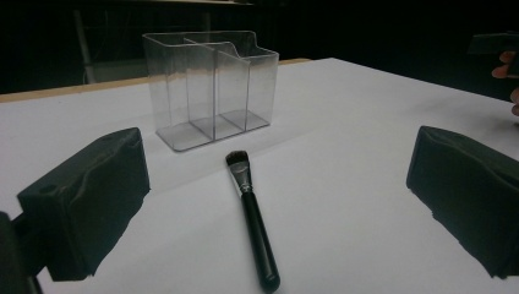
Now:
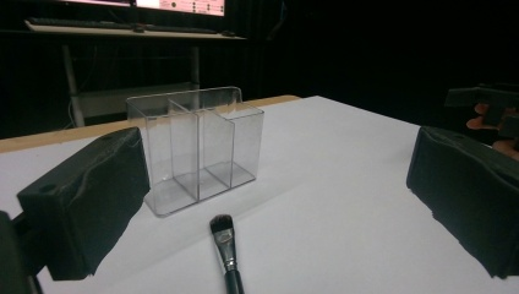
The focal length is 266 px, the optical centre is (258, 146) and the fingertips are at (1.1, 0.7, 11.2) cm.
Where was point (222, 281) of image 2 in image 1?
[238, 203]
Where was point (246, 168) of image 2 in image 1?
[260, 116]
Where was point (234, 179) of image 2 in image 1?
[248, 124]
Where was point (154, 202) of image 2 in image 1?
[172, 140]
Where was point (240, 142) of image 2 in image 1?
[255, 93]
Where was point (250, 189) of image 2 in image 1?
[264, 132]
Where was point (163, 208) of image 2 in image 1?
[180, 145]
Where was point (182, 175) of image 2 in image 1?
[199, 120]
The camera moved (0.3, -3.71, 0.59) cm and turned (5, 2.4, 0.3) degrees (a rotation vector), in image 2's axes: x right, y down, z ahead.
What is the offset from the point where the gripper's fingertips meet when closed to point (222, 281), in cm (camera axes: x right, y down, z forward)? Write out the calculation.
Same point in image 1: (238, 203)
Lens distortion: small
Corrected for the turn = (238, 203) rotated by (-5, -2.4, -0.3) degrees = (227, 228)
Disparity in y = 228 − 281 = -53 px
Pixels from centre = 228 − 146 = 82 px
Depth = (focal length × move down − pixels from centre × move ahead) ÷ disparity = (266 × (-3.71) − 82 × 0.59) ÷ (-53) = (-986.86 − 48.38) ÷ (-53) = -1035.24 ÷ (-53) = 19.5 cm
Right of the camera ≈ -2.7 cm
Down from the camera ≈ 10.0 cm
Offset = (right, down, depth) − fingertips = (-2.7, 10.0, 19.5) − (1.1, 0.7, 11.2) = (-3.8, 9.3, 8.3) cm
Between the fingers? no
